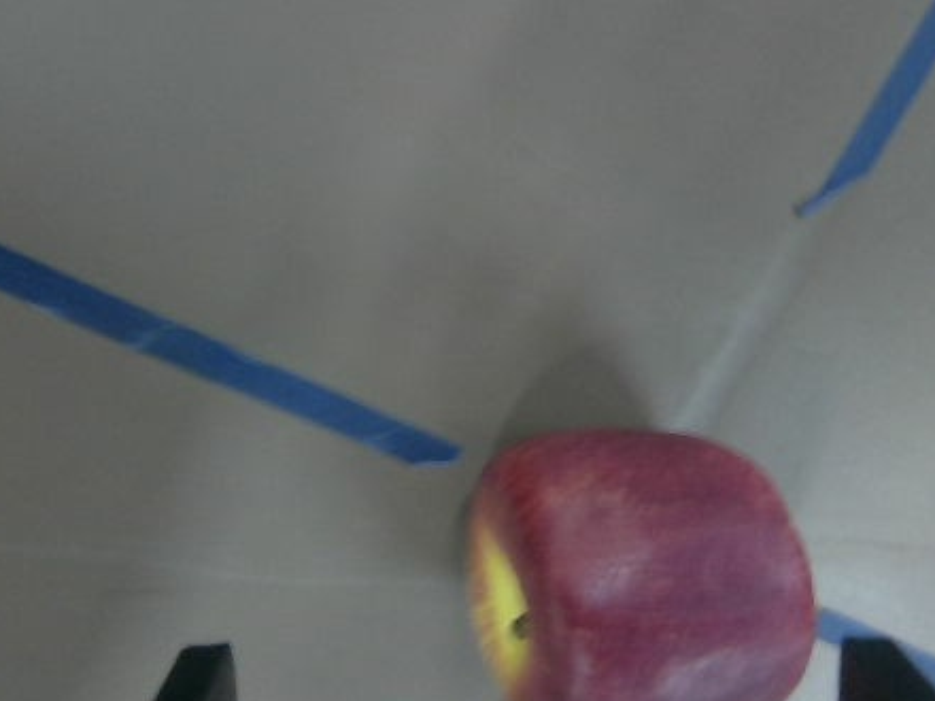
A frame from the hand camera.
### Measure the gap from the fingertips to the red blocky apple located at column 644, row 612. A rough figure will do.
Roughly 0.05m.

